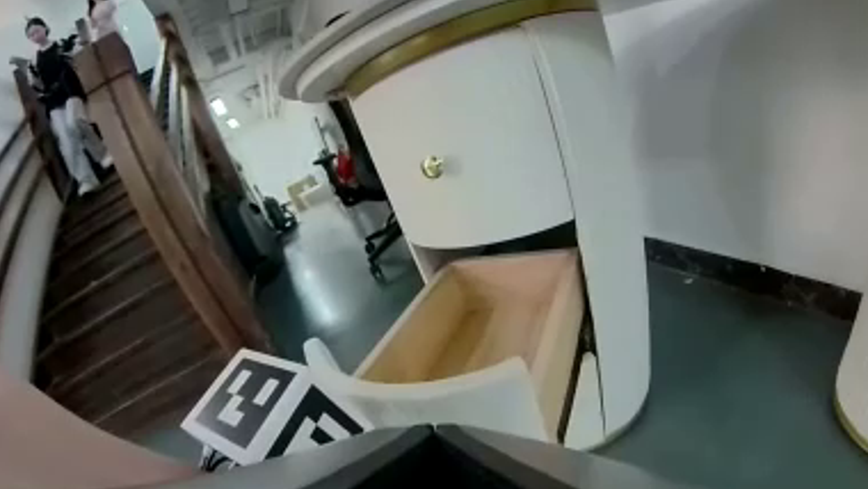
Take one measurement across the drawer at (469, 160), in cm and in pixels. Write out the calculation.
Real size ≈ 20.8 cm
Edges: (435, 55), (496, 240)
Apparent size = √((496 - 435)² + (240 - 55)²) = 195 px
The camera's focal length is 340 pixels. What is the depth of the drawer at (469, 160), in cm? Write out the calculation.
Distance from the camera = focal length × real size / apparent size = 340 × 20.8 / 195 = 36.3 cm
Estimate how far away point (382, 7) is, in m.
0.249
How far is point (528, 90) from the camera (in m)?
0.323
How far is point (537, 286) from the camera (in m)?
0.486
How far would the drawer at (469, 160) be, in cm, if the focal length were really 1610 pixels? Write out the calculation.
Distance from the camera = focal length × real size / apparent size = 1610 × 20.8 / 195 = 171.7 cm
